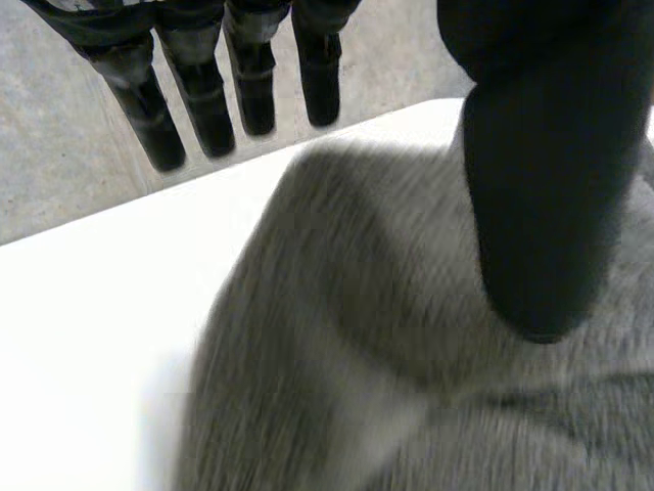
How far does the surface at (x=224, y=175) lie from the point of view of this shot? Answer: Depth: 64.1 cm.
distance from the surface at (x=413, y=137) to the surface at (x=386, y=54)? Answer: It comes to 20.0 cm.
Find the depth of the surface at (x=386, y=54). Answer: The surface at (x=386, y=54) sits about 78.8 cm away.
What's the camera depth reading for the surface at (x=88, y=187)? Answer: I'd estimate 55.6 cm.
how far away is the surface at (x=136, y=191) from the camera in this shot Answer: 59.4 cm.
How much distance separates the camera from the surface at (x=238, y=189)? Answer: It's 59.7 cm away.
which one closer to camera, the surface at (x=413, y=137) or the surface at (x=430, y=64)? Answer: The surface at (x=413, y=137) is closer.
